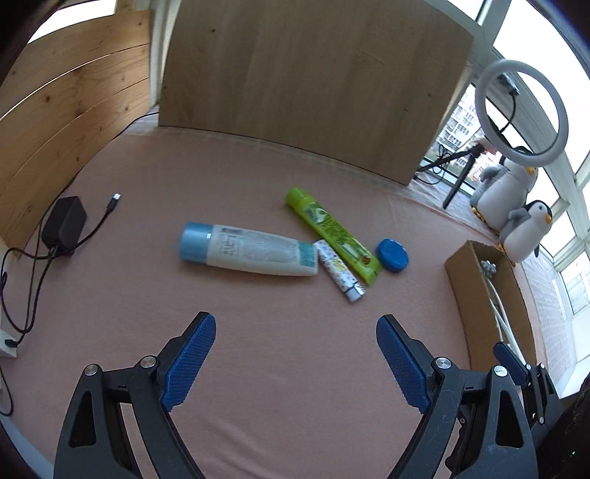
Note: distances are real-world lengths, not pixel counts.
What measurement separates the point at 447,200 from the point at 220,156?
0.491 m

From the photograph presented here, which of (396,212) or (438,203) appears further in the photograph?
(438,203)

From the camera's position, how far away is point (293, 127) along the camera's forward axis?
0.371 meters

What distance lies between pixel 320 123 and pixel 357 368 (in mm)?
386

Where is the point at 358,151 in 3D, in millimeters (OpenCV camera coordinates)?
(121, -193, 398)

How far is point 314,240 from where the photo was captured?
278mm

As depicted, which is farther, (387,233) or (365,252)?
(387,233)

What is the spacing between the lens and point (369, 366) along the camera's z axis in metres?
0.203

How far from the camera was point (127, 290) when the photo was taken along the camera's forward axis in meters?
0.178

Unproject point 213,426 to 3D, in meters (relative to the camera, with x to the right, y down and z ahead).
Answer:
(-0.068, 0.145, 0.137)

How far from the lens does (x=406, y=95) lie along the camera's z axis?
12.12 inches

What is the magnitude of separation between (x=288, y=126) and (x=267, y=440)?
450mm

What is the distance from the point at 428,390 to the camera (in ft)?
0.192

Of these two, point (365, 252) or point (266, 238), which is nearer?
point (266, 238)

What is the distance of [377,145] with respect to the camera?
0.385m

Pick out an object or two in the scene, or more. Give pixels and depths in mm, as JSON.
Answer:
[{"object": "round blue lid", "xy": [392, 255], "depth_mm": 283}, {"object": "green tube", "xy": [334, 232], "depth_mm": 277}, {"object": "patterned lighter", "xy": [339, 271], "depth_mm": 248}, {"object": "wooden board", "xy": [306, 77], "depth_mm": 304}, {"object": "light blue cap", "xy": [195, 243], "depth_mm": 201}]

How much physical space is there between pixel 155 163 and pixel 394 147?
0.430 metres

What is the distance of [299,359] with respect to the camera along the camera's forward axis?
0.192 metres
